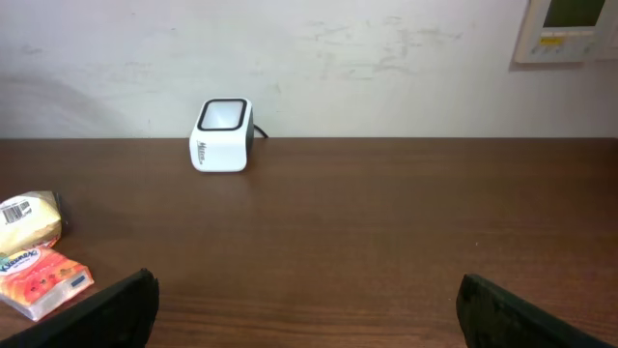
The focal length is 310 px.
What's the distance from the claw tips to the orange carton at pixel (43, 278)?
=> 31.4 cm
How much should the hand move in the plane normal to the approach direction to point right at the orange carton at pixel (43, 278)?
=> 24.3 cm left, then 13.6 cm down
